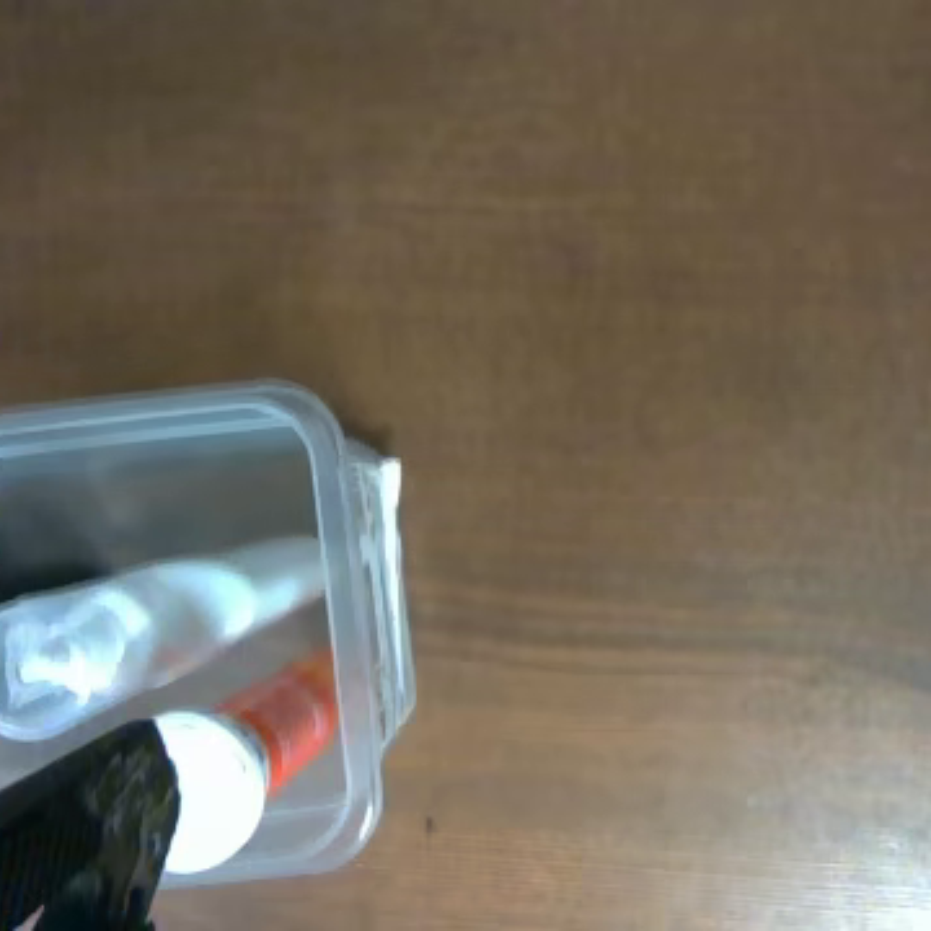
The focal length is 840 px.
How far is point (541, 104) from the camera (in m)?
0.330
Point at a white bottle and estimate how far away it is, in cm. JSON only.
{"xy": [96, 642], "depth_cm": 20.3}
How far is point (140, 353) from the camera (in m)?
0.334
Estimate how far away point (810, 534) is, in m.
0.321
